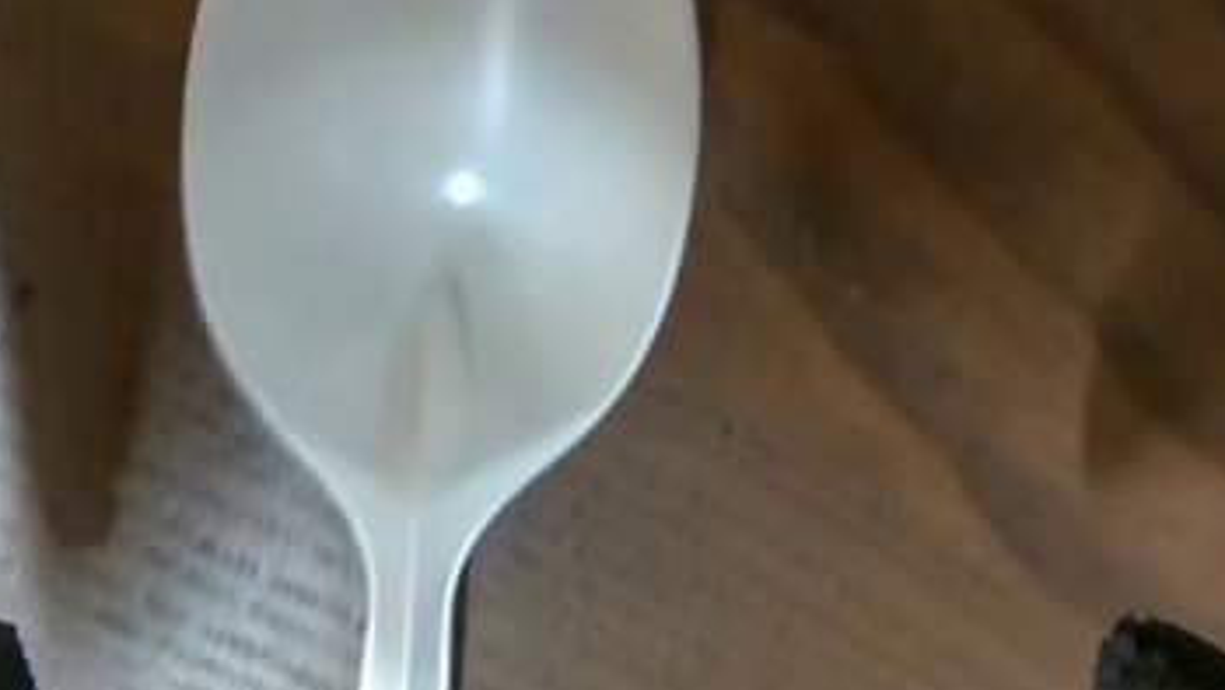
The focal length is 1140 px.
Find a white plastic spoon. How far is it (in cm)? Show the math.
Position in the image: (446, 36)
Endpoints: (197, 290), (670, 290)
Apparent span = 670 − 197 = 473 px
Actual span ≈ 3.7 cm
Distance = focal length × actual span / apparent span = 1140 × 3.7 / 473 = 8.9 cm
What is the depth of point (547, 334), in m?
0.092
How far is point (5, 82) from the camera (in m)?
0.089
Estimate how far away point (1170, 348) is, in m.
0.106
